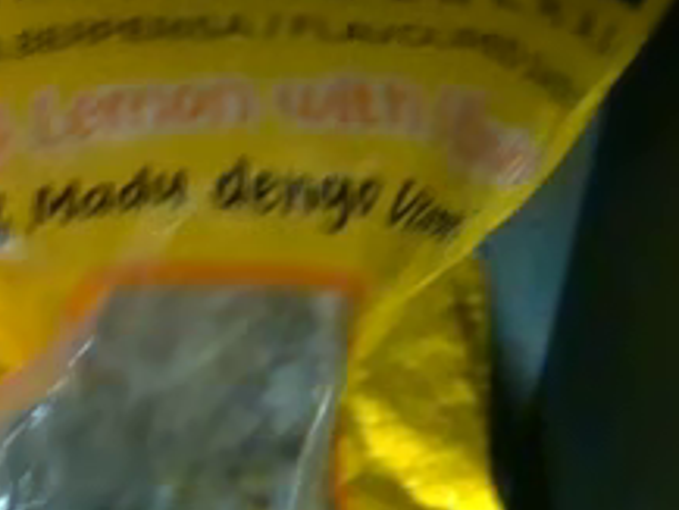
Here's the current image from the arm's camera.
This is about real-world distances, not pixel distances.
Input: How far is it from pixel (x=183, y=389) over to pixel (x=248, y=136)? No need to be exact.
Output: 2 centimeters.
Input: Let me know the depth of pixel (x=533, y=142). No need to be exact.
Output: 10 centimeters.
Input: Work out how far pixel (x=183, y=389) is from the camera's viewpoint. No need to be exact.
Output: 9 centimeters.
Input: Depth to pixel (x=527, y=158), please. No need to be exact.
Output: 10 centimeters.
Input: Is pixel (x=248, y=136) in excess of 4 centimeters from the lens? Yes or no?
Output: Yes.
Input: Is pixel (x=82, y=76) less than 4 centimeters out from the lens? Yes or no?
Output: No.
